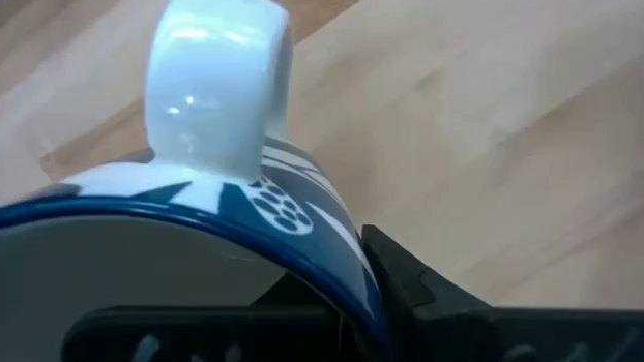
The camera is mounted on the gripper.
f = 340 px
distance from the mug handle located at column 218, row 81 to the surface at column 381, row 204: 4.4in
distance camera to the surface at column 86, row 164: 6.3in
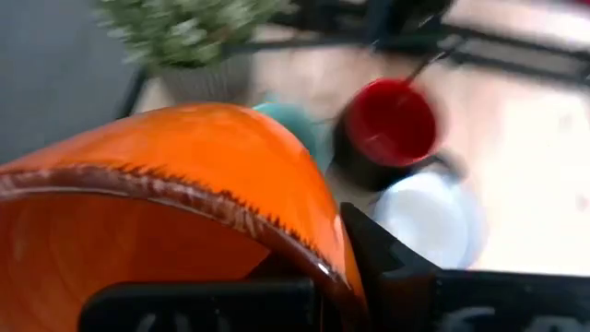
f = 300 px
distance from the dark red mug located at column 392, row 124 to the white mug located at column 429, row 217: 4.1in
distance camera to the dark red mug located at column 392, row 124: 12.1in
